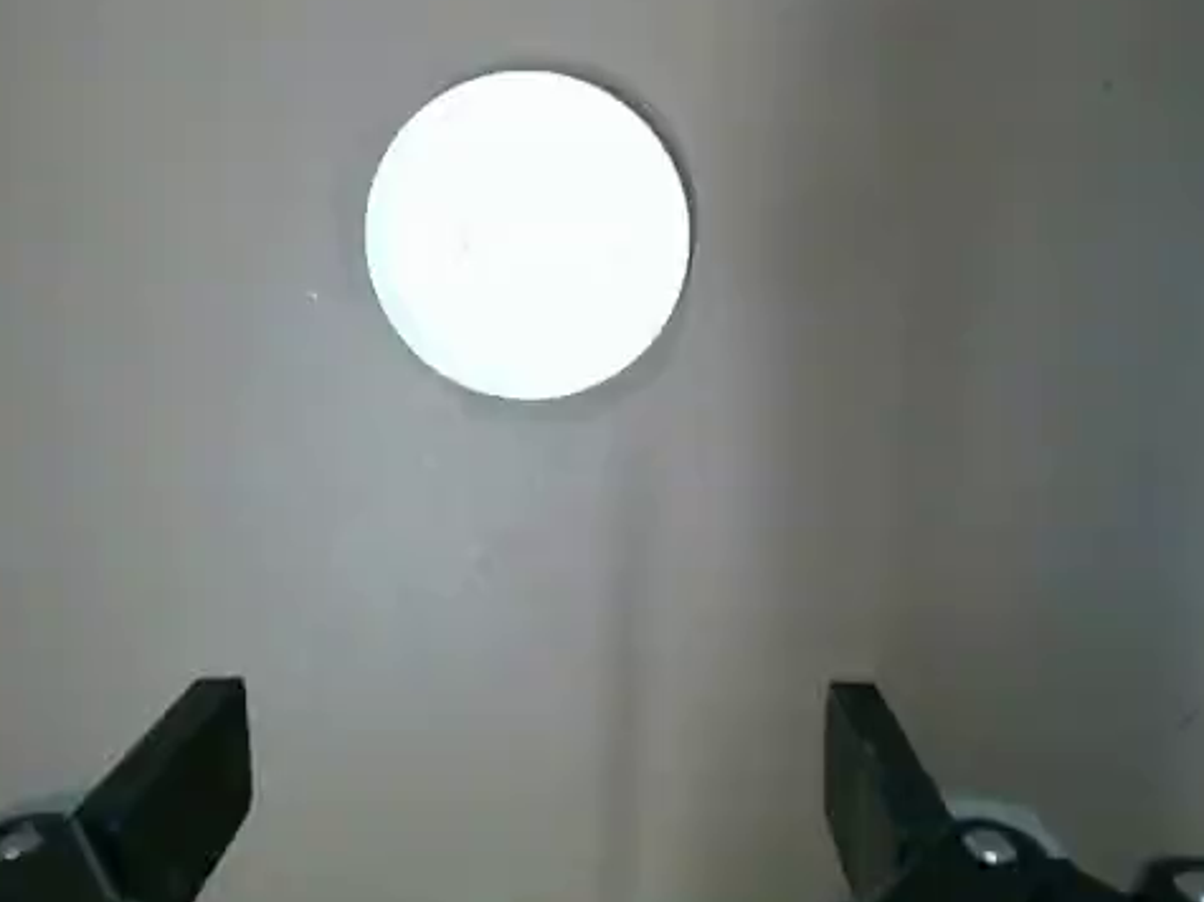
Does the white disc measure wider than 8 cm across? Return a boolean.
True

